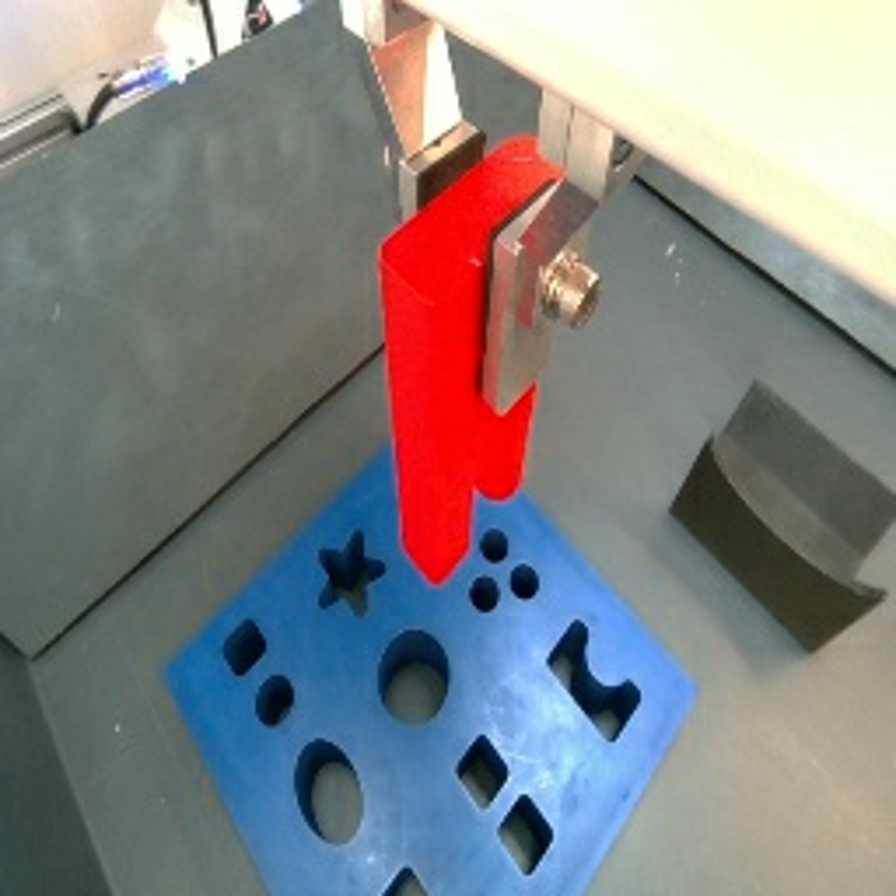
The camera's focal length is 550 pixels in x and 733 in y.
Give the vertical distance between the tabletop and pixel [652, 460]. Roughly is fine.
Approx. 0 cm

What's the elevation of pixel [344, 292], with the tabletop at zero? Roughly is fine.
Approx. 4 cm

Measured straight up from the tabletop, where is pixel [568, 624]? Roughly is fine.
Approx. 5 cm

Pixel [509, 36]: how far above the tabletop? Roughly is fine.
Approx. 34 cm

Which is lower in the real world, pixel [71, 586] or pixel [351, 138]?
Pixel [71, 586]

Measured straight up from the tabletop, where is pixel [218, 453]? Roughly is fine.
Approx. 2 cm

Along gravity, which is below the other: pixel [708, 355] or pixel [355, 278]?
Pixel [708, 355]

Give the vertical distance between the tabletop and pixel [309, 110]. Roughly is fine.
Approx. 13 cm

